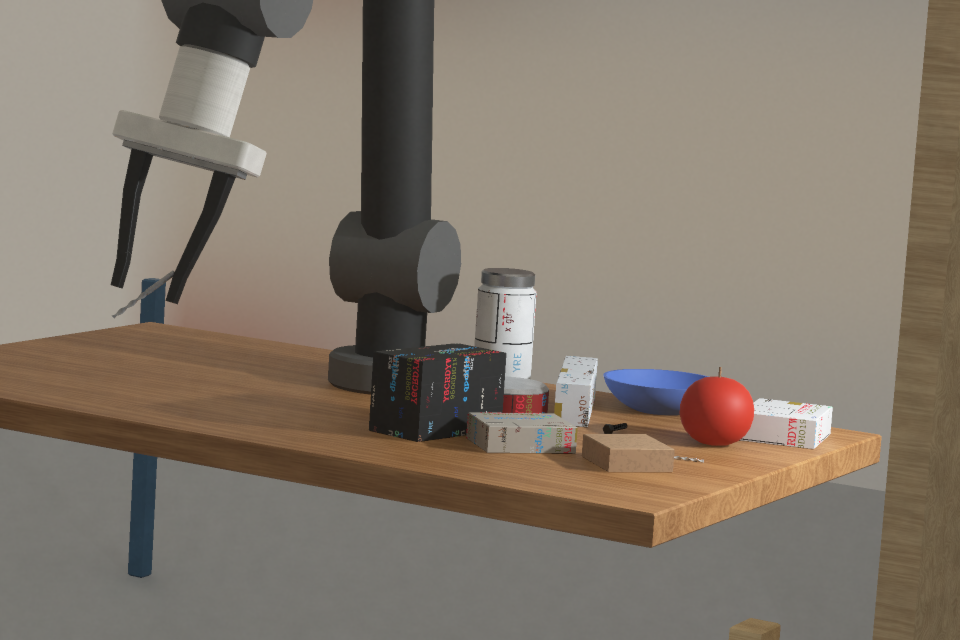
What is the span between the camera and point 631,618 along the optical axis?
5.731m

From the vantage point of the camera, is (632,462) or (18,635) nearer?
(632,462)

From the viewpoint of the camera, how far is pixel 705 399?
256.9 centimetres

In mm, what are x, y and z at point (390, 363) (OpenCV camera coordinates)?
(-85, 41, 2532)

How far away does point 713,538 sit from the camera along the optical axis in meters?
6.578

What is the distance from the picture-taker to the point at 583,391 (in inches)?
104.25

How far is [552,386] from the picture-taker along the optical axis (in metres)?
2.889

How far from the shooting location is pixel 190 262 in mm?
2374

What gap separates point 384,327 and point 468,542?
362.1cm

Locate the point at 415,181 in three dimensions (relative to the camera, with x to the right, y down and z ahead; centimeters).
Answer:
(-6.6, -14.3, 275.0)

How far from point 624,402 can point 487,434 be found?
30.8 centimetres

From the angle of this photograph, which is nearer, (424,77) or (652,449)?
(652,449)

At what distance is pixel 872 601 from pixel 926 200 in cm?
186.1

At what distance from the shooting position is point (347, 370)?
2767 millimetres

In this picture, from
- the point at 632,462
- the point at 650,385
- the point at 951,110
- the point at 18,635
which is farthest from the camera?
the point at 18,635

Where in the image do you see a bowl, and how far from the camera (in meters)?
(650, 389), 2.718 meters

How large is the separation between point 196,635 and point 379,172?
2.772 metres

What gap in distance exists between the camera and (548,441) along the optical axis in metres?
2.499
